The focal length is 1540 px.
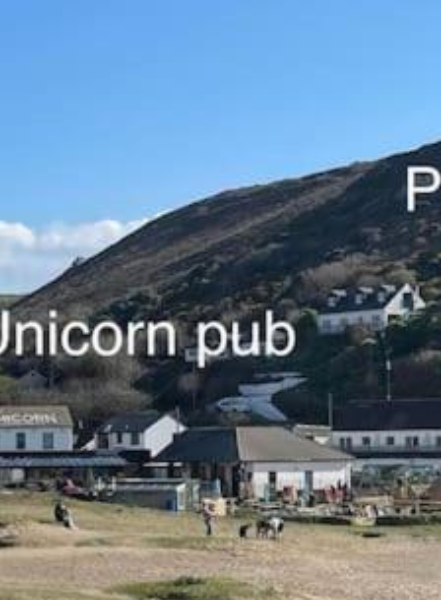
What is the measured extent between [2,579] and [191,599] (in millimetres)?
10916

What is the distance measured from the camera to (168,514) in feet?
243

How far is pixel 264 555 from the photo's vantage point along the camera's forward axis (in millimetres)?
53029

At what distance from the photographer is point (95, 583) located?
4133 cm

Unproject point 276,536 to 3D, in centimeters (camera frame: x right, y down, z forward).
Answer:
(223, 939, 6089)

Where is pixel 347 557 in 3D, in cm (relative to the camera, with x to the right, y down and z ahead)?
(452, 919, 5454)

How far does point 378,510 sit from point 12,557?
32.0 metres

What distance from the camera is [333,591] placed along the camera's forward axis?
41.9m

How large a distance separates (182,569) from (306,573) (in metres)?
3.81

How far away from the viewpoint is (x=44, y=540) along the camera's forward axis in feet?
183

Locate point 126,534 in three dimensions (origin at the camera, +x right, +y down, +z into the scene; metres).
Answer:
(-3.72, 9.34, 61.13)

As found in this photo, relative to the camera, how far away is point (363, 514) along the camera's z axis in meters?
76.1

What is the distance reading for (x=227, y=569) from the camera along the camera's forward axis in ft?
154

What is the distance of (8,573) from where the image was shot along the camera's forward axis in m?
45.0

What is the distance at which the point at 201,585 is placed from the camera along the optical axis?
35.2m
